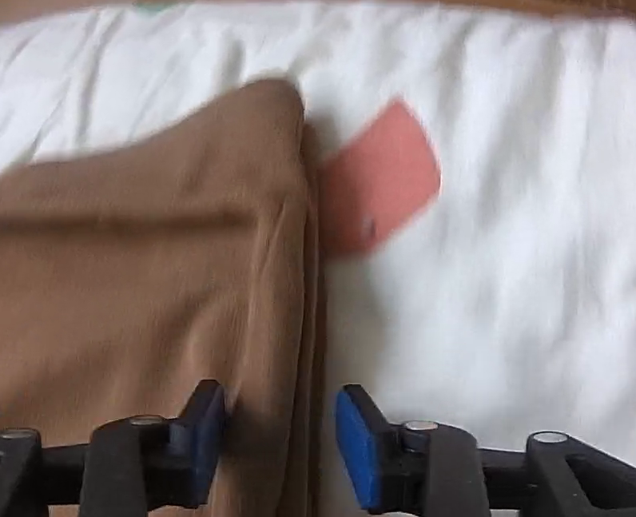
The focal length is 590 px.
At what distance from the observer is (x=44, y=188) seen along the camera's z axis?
24.3cm

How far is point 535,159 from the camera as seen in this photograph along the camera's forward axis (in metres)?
0.204

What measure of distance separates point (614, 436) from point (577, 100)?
12.2 centimetres

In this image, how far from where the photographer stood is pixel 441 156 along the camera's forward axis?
0.719 feet

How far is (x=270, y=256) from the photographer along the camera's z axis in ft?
0.551

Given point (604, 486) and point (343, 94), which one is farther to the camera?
point (343, 94)

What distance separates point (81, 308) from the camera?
196 mm

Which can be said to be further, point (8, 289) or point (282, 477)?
point (8, 289)

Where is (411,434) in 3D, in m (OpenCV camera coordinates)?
(0.016, 0.030, 0.098)

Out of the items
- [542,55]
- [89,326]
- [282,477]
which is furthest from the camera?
[542,55]

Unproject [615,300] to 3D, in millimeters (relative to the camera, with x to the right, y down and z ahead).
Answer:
(96, 14, 174)

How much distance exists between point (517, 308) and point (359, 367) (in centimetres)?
5.6

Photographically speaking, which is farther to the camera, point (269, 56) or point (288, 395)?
point (269, 56)

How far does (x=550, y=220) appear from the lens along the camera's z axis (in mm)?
193

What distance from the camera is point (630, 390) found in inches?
6.36

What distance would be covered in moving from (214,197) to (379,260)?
0.063 m

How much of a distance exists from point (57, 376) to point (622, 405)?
182 mm

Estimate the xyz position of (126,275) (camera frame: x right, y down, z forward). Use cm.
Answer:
(-6.5, 0.6, 19.6)

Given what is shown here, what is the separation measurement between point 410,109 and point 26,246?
0.173 metres

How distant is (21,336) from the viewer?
0.666 ft

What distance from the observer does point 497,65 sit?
226mm

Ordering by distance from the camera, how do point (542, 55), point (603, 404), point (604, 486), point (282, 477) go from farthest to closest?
point (542, 55)
point (603, 404)
point (282, 477)
point (604, 486)

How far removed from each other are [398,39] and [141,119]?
0.134 metres
